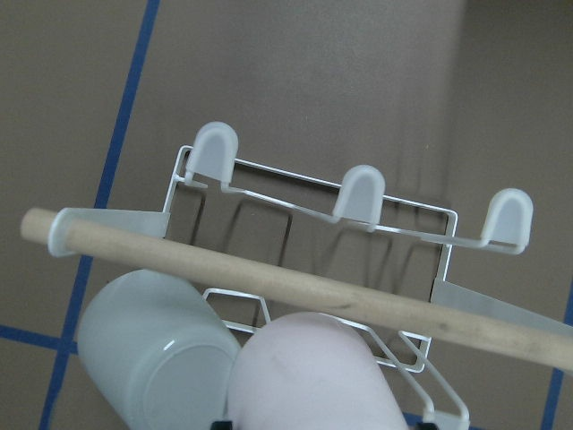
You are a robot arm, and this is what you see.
- How far off is the wooden rod at pixel x=269, y=281 from whoever took this picture?
- About 16.5cm.
- Using depth, how far is pixel x=514, y=321 from the grey cup at pixel x=151, y=349?
- About 16.9cm.
- From the camera's viewpoint, is the grey cup at pixel x=151, y=349 closer in than the pink cup at pixel x=313, y=376?
- No.
- For pixel x=160, y=92 and pixel x=514, y=321, which is farther from the camera?
- Pixel x=160, y=92.
- Need depth of pixel x=531, y=307 from the camera.
- About 34.5cm.
- So is pixel x=43, y=217 further from the camera than 36cm, would you say?
- No.
- Checking: how far is pixel x=452, y=86 from my camera right now?
- About 34.7cm.
